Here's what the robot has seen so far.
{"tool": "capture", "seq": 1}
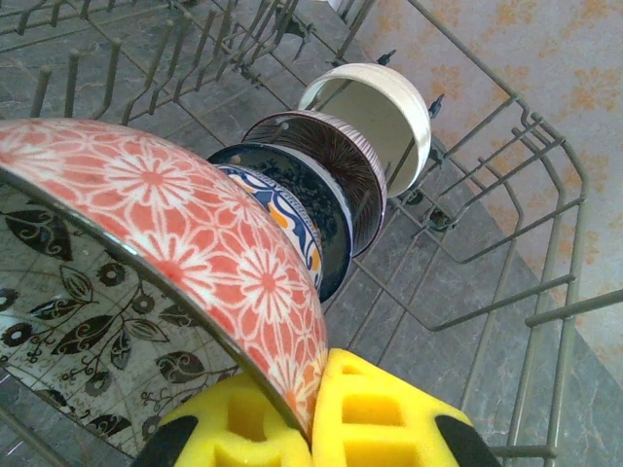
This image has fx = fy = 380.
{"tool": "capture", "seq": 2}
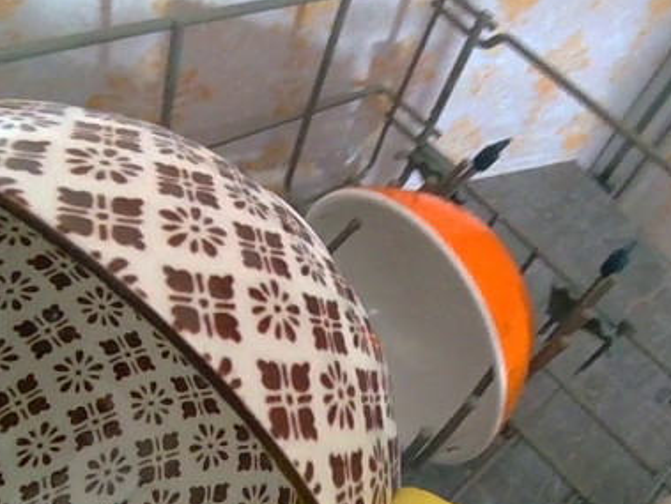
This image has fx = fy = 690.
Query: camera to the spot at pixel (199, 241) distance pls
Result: 0.073 m
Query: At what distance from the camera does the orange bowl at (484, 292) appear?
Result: 0.227 m
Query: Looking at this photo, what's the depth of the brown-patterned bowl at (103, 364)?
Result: 0.146 m
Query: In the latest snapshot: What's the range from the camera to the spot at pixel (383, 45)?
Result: 0.375 m
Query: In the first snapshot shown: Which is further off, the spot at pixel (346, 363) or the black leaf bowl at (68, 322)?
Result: the black leaf bowl at (68, 322)
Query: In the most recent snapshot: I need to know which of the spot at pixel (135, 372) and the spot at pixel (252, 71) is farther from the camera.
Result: the spot at pixel (252, 71)
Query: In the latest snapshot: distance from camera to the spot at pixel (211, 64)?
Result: 0.330 m
